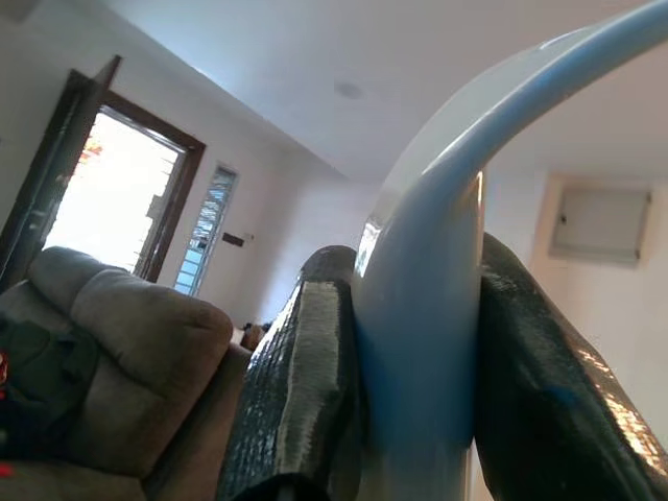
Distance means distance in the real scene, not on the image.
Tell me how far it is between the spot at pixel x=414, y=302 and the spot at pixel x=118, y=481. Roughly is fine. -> 1.01 m
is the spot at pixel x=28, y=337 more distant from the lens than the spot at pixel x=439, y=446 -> yes
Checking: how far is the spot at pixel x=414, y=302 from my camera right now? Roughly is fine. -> 0.06 m
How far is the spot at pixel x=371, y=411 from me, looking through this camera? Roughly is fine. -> 0.07 m
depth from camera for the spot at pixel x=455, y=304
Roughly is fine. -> 0.06 m
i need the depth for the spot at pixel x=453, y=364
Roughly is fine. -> 0.07 m
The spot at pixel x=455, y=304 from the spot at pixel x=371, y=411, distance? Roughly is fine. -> 0.02 m
